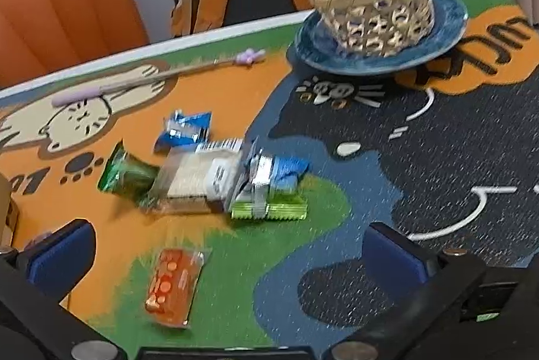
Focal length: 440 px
true distance the blue plate located at (445, 27) to the green packet located at (127, 174) (mm)	291
deeper object, the orange packet located at (174, 285) vs the purple stick	purple stick
true width of the orange packet located at (174, 285) (mm)	28
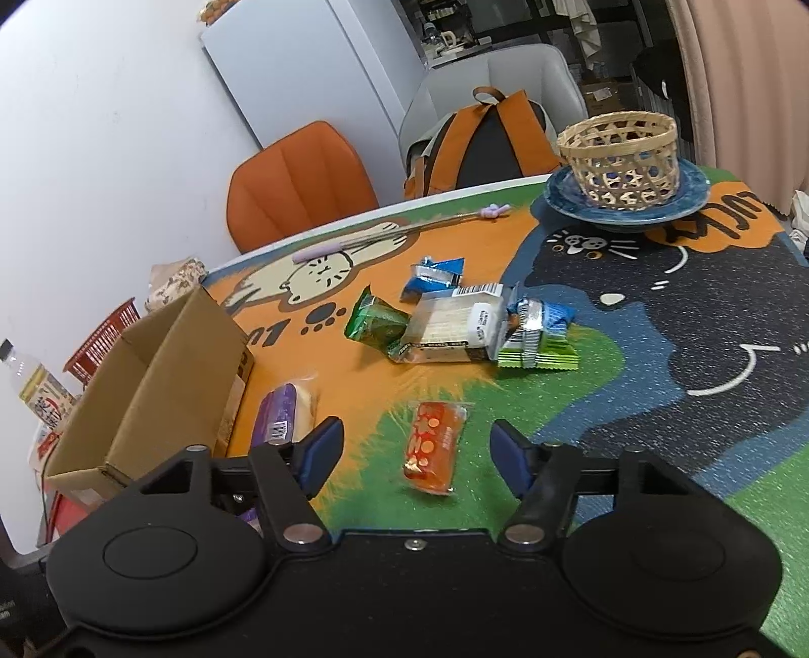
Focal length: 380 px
true distance the green pack located at (377, 327) to the blue plate located at (562, 195) (mm)	205
deeper object, the blue plate vs the small orange snack pack located at (433, 448)	blue plate
true width of the green pack located at (377, 327) (mm)	41
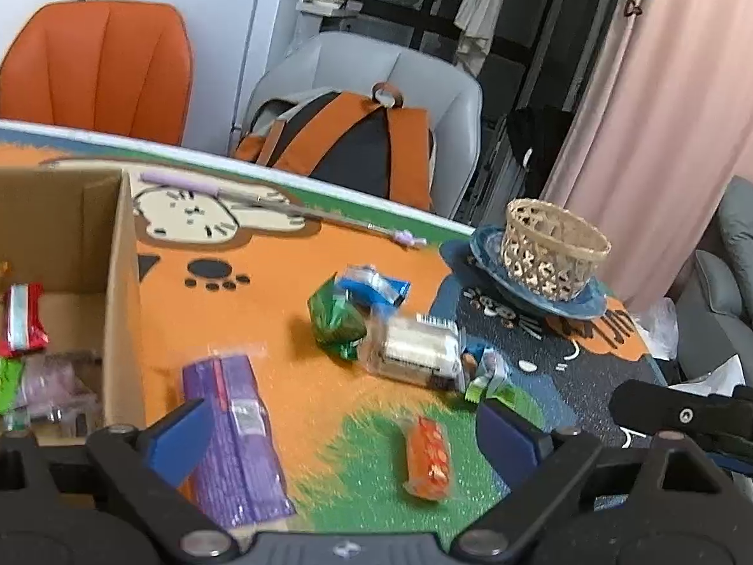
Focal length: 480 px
true distance the backpack located at (350, 146) to the purple packet located at (235, 440) (mm)	662
deeper object, the blue packet located at (372, 285) vs the green packet located at (336, 318)	blue packet
